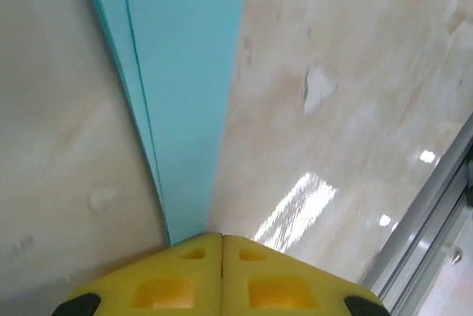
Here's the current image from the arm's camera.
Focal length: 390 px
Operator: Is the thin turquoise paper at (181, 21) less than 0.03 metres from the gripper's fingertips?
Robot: no
